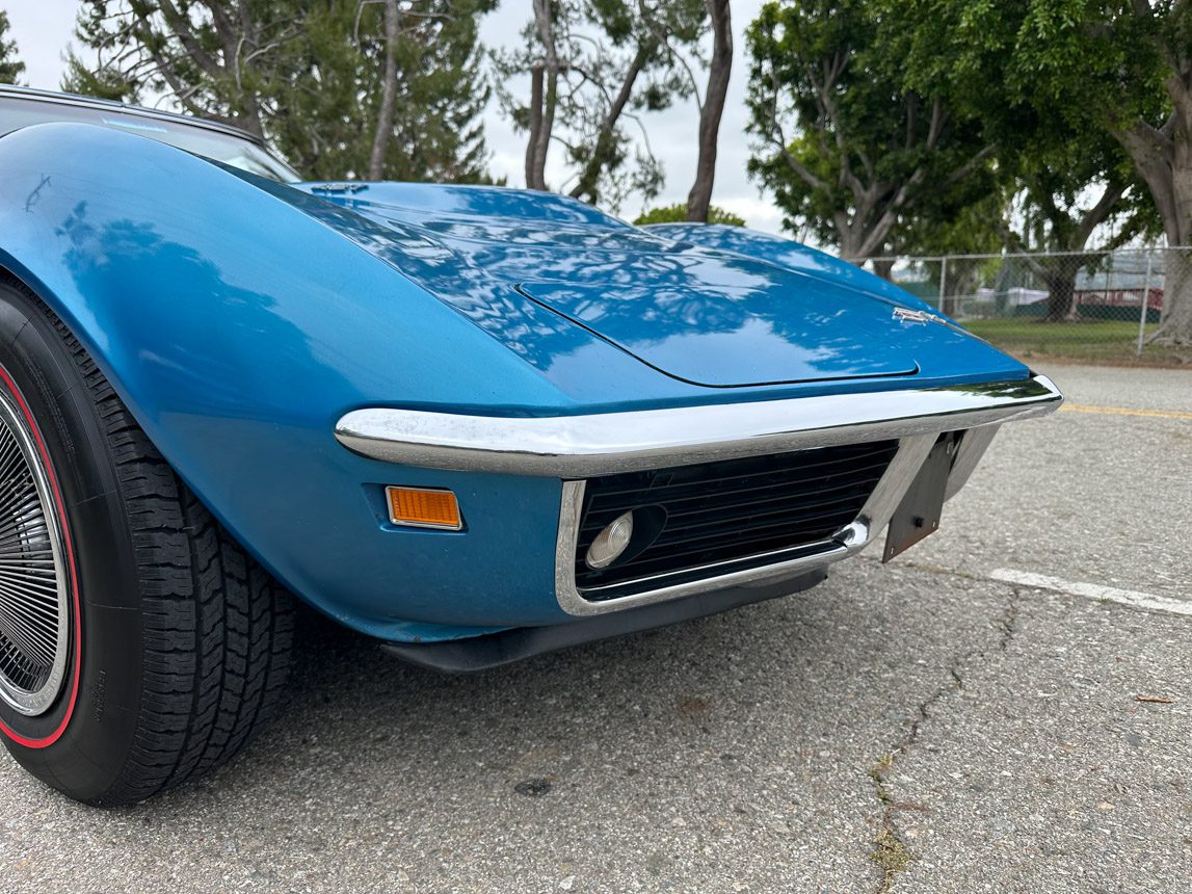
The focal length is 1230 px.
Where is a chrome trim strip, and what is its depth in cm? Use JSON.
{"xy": [681, 429], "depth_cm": 160.1}
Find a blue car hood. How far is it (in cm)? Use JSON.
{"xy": [638, 289], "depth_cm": 195.8}
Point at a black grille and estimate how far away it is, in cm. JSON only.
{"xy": [726, 513], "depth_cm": 180.7}
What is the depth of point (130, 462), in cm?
168.4
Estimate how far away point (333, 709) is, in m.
2.11
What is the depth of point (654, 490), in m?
1.71
